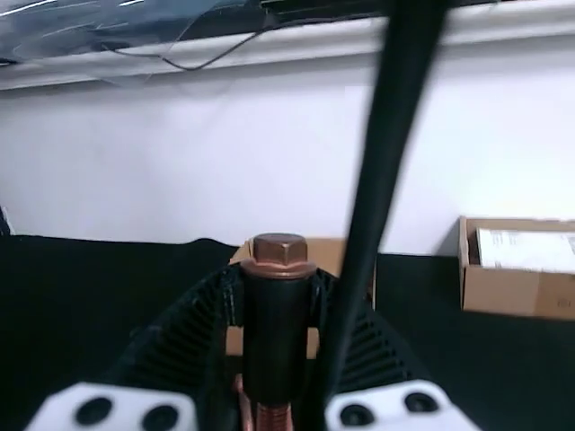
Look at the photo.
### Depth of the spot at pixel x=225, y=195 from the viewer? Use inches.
21.4 in

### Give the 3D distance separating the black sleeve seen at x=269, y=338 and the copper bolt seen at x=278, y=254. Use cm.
2.4 cm

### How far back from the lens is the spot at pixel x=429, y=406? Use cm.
7.7 cm

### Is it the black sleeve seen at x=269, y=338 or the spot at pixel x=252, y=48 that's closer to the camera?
the black sleeve seen at x=269, y=338

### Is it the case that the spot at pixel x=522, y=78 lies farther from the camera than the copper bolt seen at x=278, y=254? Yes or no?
yes

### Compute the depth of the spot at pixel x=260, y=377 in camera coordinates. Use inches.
4.6 in

